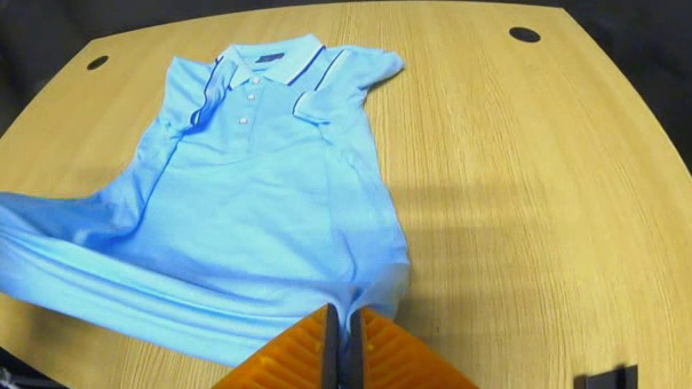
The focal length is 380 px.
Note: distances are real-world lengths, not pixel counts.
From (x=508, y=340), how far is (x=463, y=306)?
0.159 feet

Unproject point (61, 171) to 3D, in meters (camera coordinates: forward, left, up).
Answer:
(0.399, 0.397, 0.023)

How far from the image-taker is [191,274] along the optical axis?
293 mm

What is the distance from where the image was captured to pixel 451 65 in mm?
449

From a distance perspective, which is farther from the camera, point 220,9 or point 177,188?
point 220,9

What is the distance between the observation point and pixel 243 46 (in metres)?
0.531

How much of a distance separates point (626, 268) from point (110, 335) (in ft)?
1.508

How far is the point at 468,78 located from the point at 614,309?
34.9 centimetres

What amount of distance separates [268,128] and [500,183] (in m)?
0.257

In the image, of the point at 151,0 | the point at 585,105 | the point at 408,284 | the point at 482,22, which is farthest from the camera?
the point at 151,0

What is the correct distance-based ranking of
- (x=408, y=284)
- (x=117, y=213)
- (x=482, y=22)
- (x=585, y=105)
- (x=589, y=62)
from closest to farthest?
(x=408, y=284) → (x=117, y=213) → (x=585, y=105) → (x=589, y=62) → (x=482, y=22)

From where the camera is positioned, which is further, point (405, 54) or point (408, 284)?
point (405, 54)

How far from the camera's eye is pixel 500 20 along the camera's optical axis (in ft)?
1.716

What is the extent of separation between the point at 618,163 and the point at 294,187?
0.344 metres

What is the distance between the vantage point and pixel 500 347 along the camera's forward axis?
0.235 meters

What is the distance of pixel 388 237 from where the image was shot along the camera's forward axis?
30.0cm

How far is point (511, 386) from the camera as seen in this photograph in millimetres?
214

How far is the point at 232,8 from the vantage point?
62.9 cm

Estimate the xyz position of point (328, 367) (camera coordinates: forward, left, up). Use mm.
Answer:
(103, 5, -62)

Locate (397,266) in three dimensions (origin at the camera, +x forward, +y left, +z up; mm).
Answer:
(280, -40, -64)

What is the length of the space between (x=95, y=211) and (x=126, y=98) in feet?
0.864

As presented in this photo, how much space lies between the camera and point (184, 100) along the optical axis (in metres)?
0.439

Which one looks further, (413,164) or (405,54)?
(405,54)
